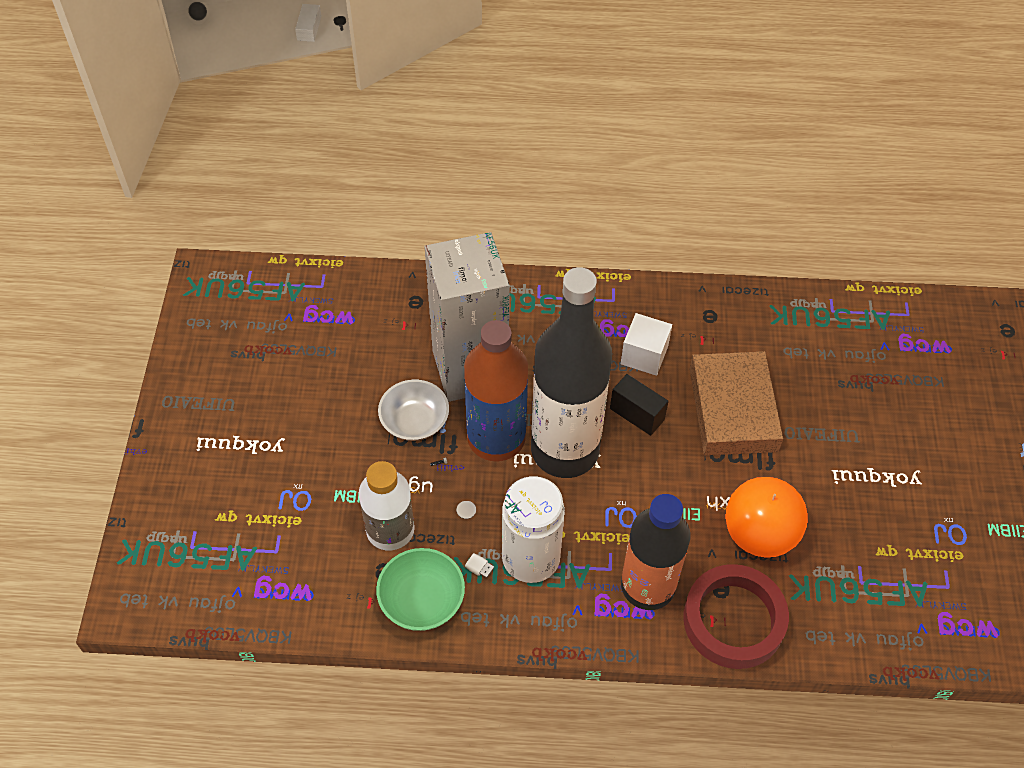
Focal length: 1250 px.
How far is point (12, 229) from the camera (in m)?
2.465
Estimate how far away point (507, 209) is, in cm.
250.4
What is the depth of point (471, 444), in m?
1.375
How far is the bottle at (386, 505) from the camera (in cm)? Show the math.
Real size ~ 5.1 cm
Edge pixels: (361, 509), (411, 502)
Size in the image = sqrt((411 - 361)**2 + (509 - 502)**2) = 50 px
Distance from the camera = focal length * real size / size in the image = 1250 * 5.1 / 50 = 127.5 cm
